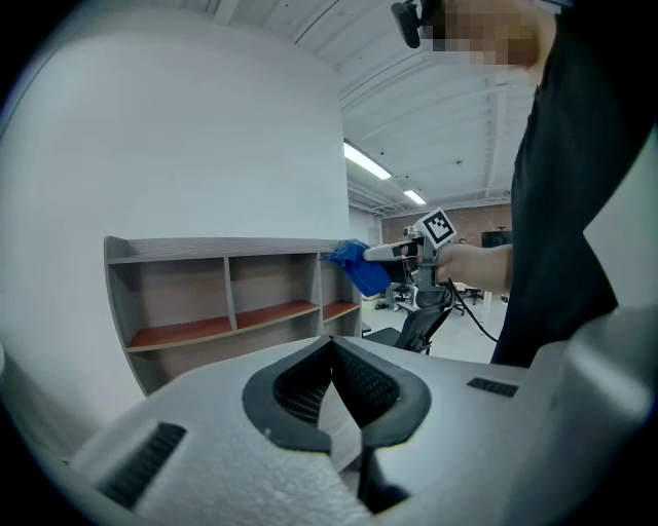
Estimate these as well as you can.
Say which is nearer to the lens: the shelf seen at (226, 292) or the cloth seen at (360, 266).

the cloth

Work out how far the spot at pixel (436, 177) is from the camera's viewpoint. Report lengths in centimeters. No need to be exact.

291 cm

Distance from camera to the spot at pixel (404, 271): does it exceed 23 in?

no

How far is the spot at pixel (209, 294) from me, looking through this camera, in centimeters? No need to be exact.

42 cm

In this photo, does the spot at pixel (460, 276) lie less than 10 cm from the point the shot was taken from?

no

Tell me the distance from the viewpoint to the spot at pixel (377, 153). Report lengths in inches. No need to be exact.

91 in

